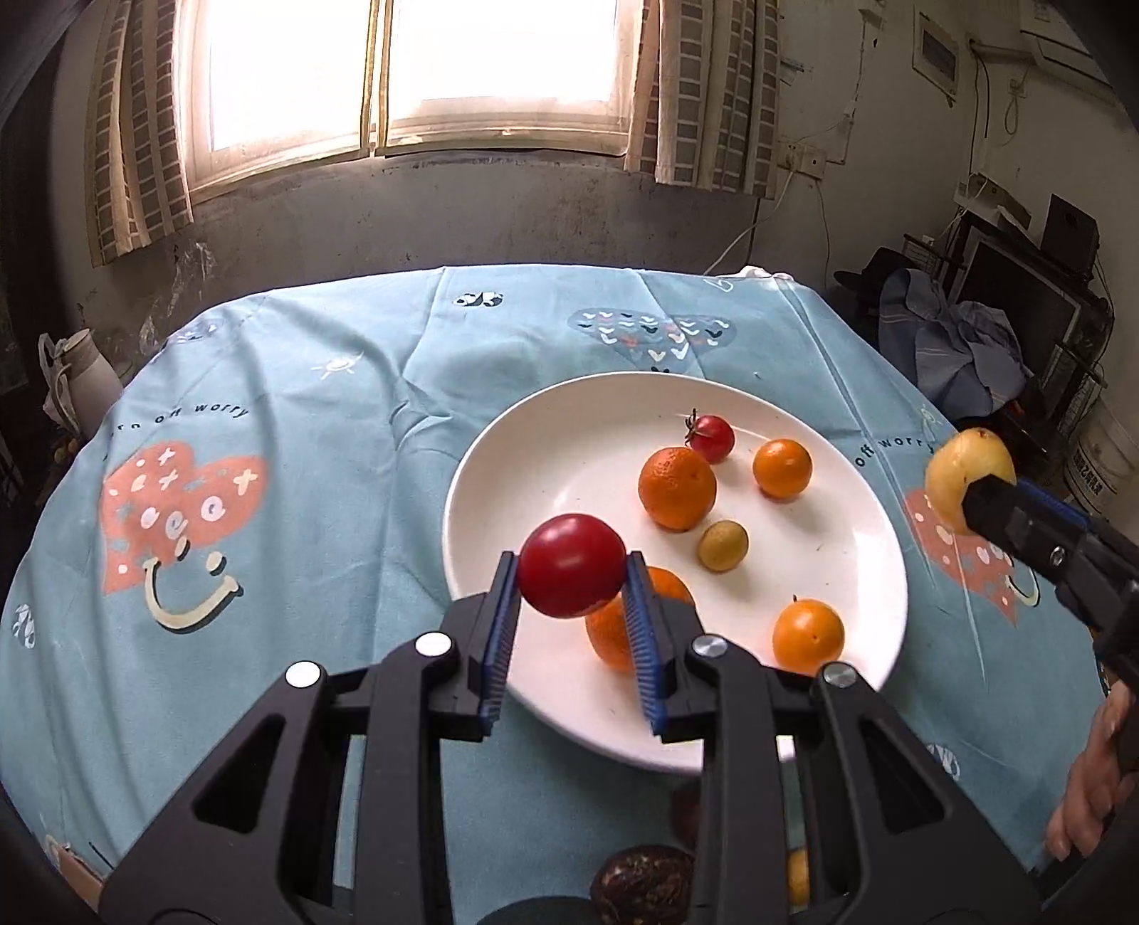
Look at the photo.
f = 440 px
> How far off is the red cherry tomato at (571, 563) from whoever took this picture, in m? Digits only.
0.109
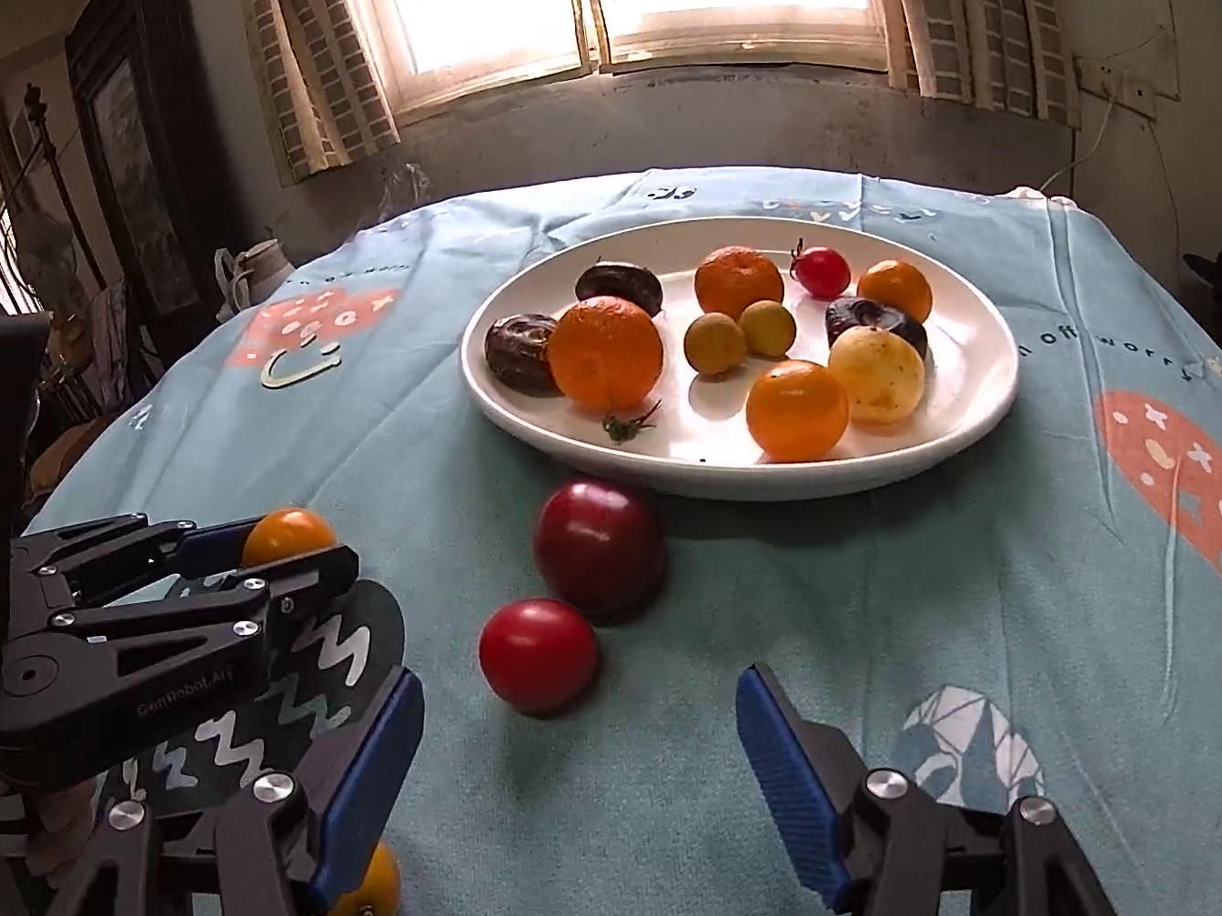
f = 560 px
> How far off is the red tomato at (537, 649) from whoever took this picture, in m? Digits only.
0.141
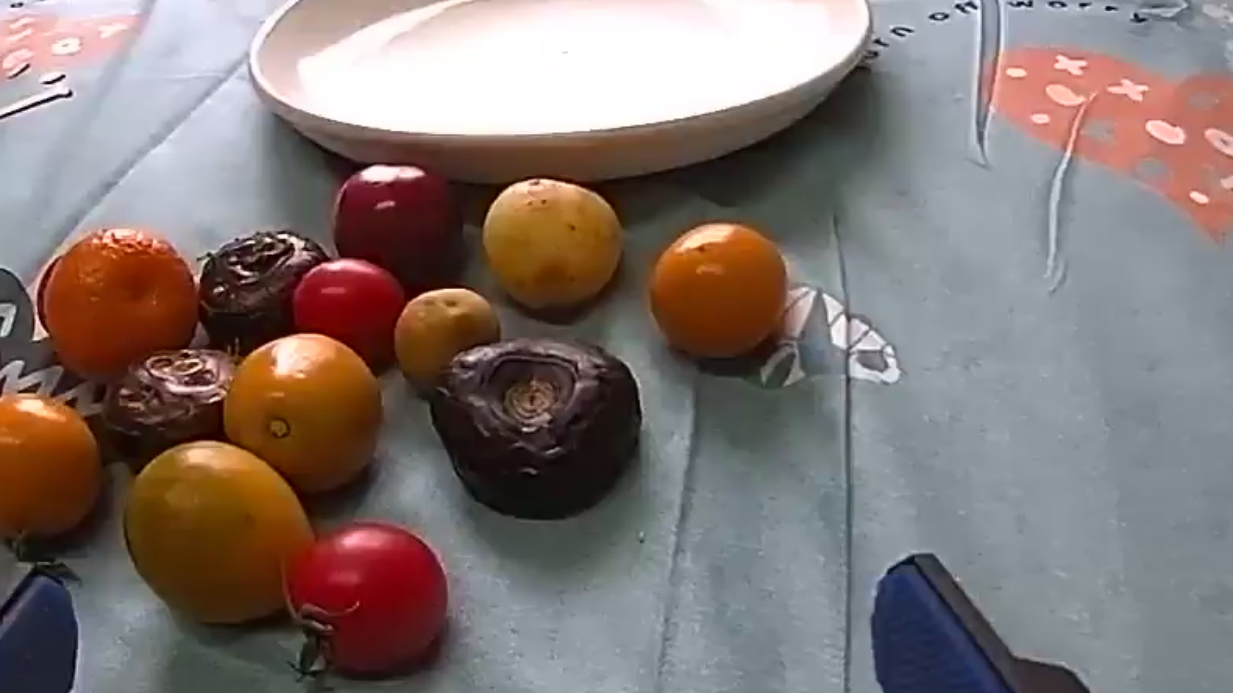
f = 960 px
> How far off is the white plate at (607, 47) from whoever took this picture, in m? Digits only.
0.412
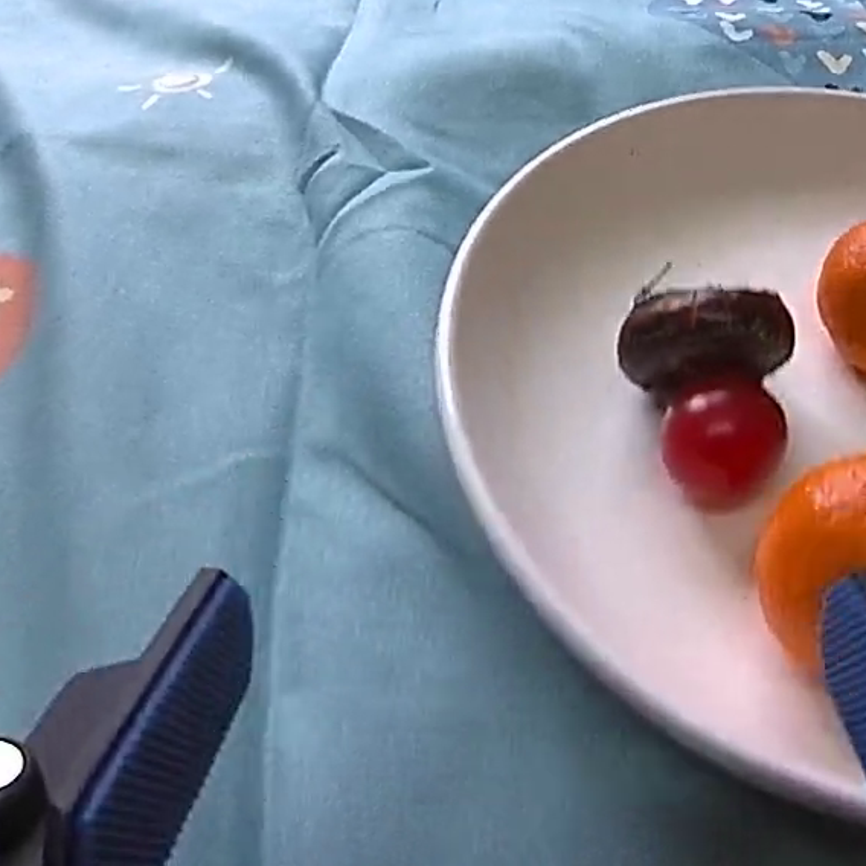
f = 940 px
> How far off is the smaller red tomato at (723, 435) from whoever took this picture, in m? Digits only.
0.206
